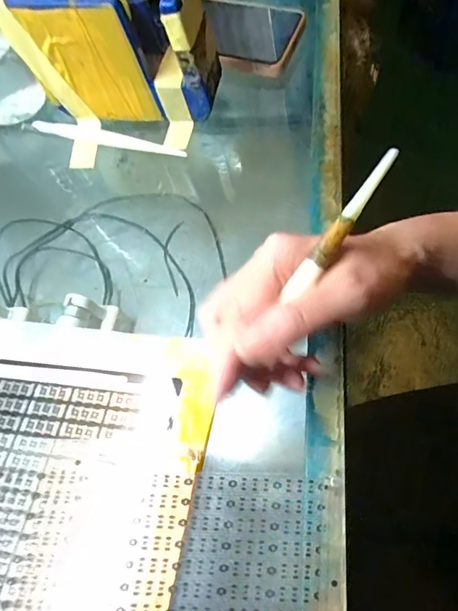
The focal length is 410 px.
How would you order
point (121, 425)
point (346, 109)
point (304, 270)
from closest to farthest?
point (304, 270), point (121, 425), point (346, 109)

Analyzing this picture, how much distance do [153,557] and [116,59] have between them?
13.06 inches

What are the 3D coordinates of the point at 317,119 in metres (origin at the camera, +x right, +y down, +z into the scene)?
(0.079, -0.143, 0.346)

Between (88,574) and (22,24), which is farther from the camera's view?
(22,24)

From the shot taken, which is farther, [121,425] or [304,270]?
[121,425]

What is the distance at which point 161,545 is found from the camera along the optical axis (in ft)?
0.67

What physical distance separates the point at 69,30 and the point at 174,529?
332 mm

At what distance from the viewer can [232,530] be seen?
199mm

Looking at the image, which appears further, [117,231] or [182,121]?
[117,231]

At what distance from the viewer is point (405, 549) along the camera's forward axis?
13.52 inches

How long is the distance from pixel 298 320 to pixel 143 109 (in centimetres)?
27.1

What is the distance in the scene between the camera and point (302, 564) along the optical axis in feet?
0.60

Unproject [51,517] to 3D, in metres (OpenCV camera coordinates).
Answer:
(-0.089, 0.116, 0.226)

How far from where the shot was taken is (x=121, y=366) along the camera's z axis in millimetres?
262

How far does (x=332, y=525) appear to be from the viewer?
0.19 metres

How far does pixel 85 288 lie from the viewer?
54.3 centimetres

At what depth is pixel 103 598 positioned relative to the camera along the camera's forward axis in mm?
198

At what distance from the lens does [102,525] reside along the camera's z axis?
8.53 inches

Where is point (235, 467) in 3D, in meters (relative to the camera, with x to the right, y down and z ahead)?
(0.006, 0.091, 0.215)

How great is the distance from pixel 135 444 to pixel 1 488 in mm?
74

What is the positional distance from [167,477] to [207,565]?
0.05 metres

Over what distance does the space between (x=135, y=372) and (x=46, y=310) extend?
0.32 meters

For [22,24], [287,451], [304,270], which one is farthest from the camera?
[22,24]
